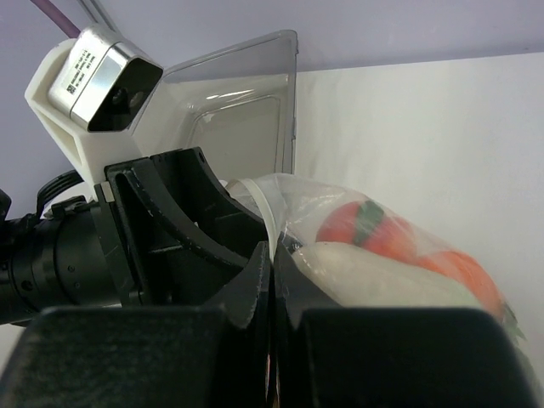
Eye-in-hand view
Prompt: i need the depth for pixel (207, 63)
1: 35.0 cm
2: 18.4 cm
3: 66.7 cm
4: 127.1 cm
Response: 3

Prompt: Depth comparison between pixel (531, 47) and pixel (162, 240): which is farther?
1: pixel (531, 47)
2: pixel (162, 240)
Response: 1

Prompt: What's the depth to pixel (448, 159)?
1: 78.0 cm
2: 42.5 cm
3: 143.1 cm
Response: 2

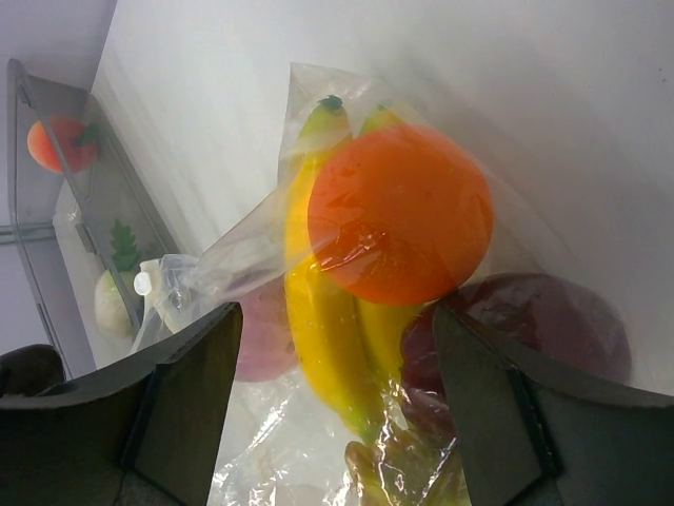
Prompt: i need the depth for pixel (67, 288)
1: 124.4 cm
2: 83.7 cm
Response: 2

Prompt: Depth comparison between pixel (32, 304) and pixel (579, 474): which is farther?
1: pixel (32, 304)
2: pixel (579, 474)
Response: 1

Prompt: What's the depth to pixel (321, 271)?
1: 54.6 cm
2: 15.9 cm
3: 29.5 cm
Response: 2

